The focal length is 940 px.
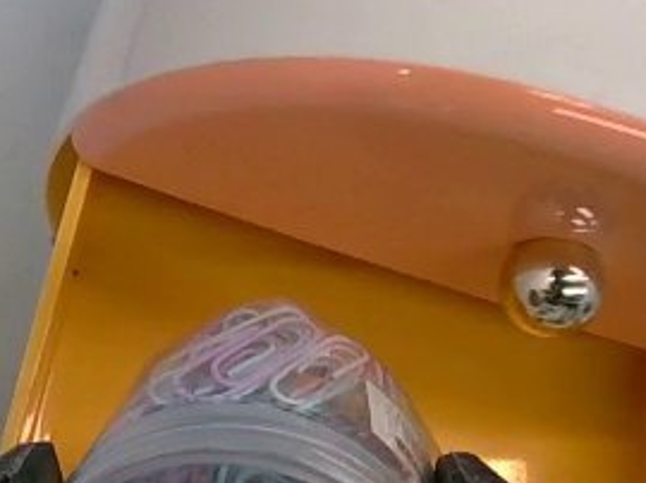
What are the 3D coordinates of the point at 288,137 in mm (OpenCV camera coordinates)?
(-7, -20, 193)

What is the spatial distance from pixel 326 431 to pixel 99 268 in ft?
0.558

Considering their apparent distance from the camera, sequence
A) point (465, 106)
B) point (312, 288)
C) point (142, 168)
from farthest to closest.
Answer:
point (312, 288) → point (142, 168) → point (465, 106)

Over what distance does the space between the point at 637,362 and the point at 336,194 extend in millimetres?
179

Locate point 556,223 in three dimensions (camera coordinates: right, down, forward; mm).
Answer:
(49, -3, 202)

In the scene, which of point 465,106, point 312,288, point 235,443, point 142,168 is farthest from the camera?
point 312,288

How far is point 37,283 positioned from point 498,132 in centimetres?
25.7

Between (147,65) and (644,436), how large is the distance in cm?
22.7

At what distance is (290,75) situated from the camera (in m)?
0.180

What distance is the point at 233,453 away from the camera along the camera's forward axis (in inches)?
5.10

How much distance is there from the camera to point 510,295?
0.210 metres

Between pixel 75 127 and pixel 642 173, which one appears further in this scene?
pixel 75 127

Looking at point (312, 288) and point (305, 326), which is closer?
point (305, 326)

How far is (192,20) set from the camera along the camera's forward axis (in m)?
0.194

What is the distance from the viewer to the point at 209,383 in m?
0.153

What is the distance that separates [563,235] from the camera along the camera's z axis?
8.09 inches

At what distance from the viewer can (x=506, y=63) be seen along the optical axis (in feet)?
0.574

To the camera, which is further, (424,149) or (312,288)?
(312,288)

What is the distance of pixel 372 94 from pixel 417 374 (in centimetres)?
15.7

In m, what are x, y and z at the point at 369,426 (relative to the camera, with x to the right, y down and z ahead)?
(0.007, 0.030, 0.149)

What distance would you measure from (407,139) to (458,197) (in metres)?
0.022

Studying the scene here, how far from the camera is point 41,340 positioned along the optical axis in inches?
8.29

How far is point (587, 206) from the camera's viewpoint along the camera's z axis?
0.194 m
